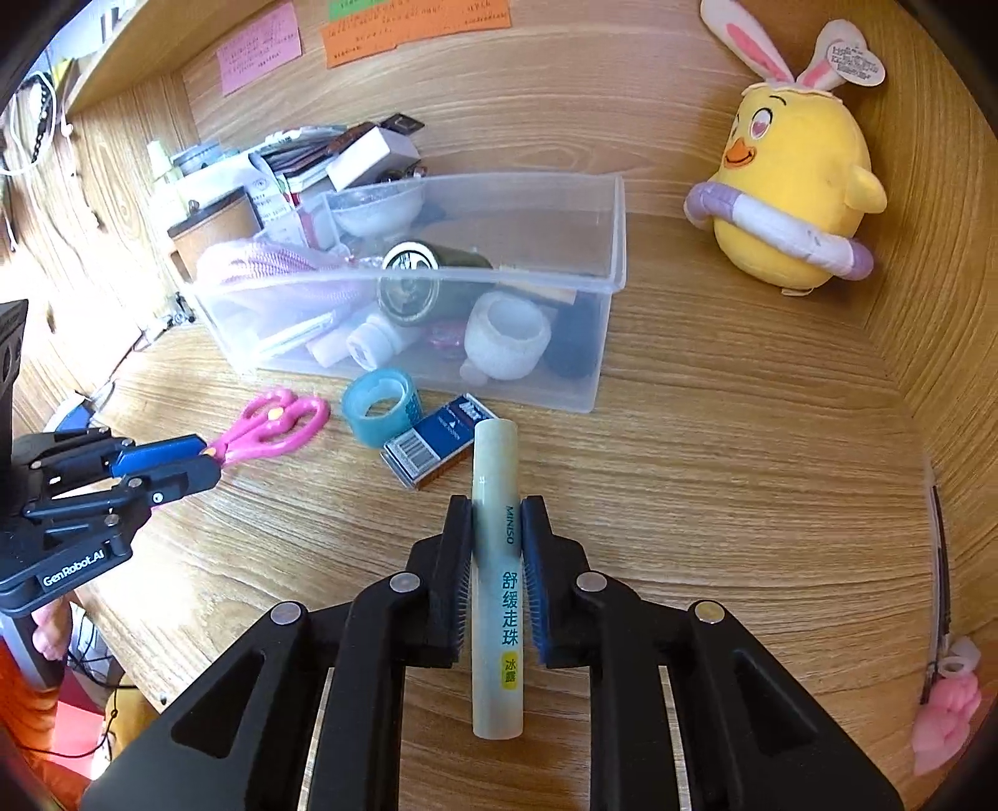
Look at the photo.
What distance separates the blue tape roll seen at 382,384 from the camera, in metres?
about 0.193 m
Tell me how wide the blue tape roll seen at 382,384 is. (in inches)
about 1.5 in
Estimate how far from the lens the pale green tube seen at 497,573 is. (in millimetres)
about 105 mm
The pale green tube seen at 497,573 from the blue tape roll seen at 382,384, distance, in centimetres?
about 12.2 cm
